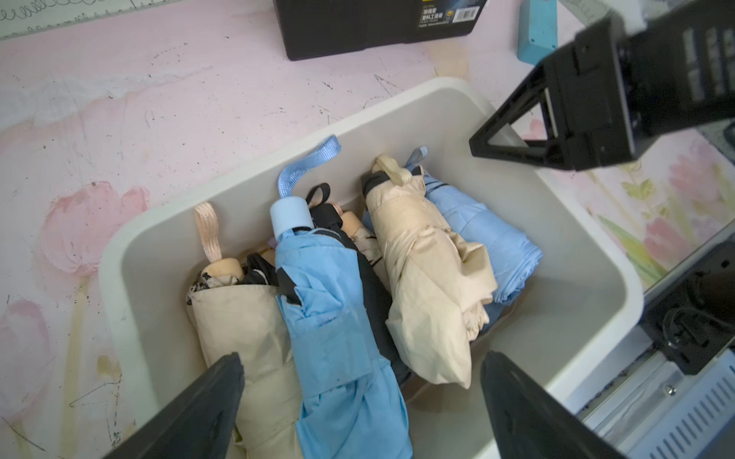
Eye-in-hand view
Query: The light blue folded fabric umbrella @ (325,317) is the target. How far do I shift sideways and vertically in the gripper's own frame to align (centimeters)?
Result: left by 2.1 and down by 2.6
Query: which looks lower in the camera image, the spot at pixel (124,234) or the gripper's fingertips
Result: the gripper's fingertips
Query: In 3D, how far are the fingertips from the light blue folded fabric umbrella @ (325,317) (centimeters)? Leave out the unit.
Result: 6.0
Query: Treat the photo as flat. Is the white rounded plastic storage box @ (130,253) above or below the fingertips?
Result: above
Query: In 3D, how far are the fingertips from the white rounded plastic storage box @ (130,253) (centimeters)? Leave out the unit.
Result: 15.7
